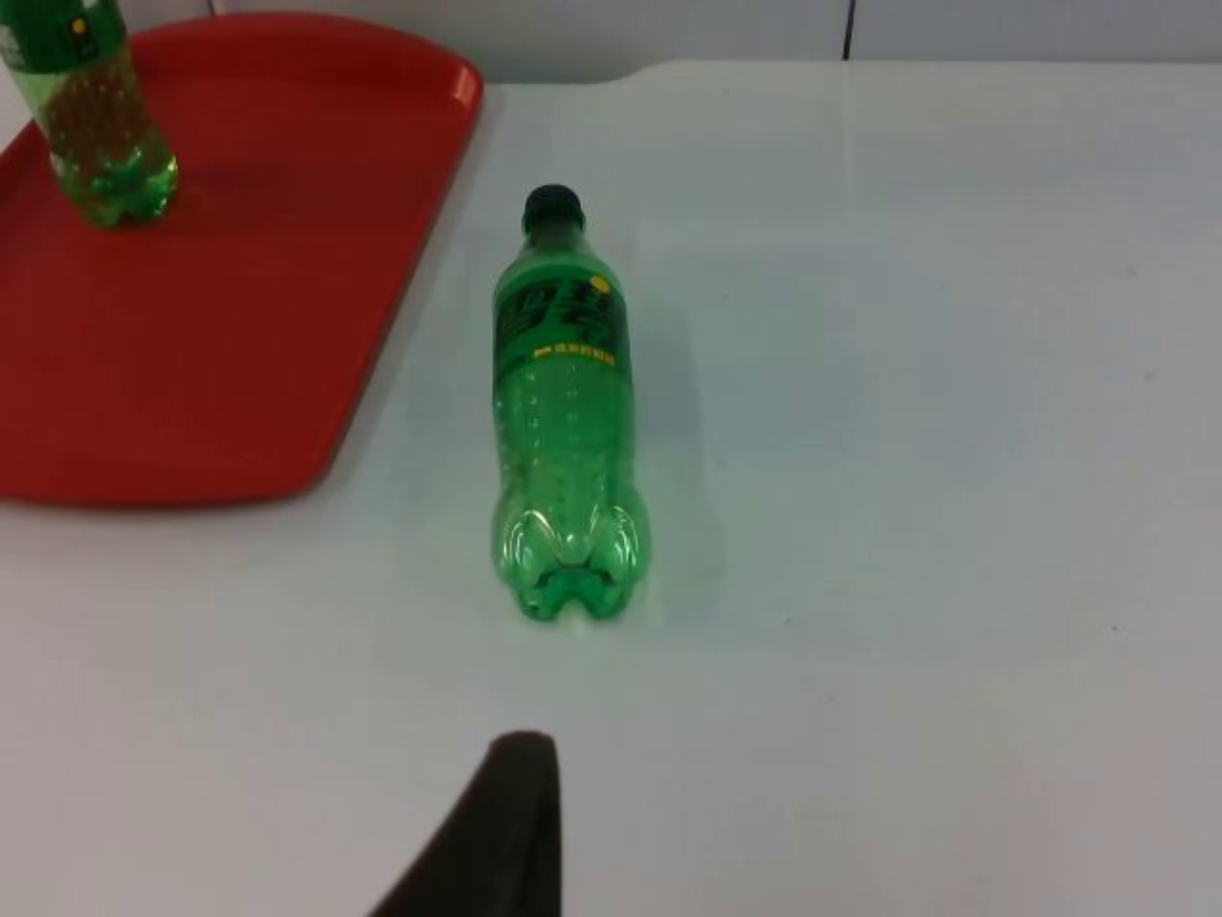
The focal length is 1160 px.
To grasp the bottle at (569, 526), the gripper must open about 6cm.
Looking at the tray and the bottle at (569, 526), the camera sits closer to the bottle.
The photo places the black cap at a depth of 57cm.
